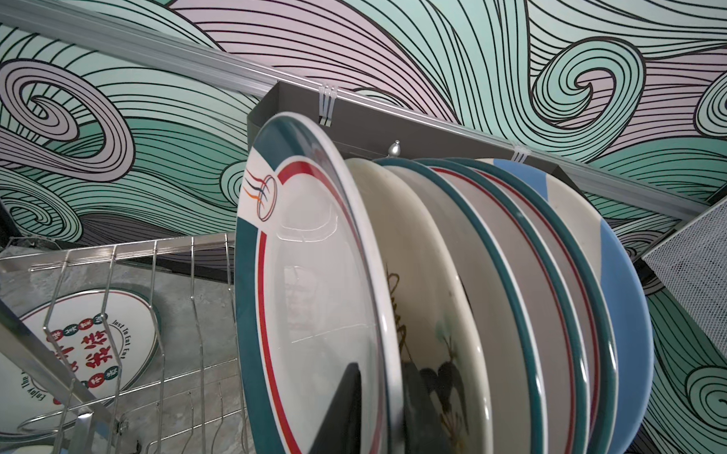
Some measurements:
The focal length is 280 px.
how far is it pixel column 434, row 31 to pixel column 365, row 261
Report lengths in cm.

Looks like 35.0 centimeters.

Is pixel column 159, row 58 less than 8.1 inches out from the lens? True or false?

False.

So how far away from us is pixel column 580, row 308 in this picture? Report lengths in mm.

Roughly 112 millimeters from the viewpoint.

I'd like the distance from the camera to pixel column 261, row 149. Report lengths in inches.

I'd say 6.7 inches.

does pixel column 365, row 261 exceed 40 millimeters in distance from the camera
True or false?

True.

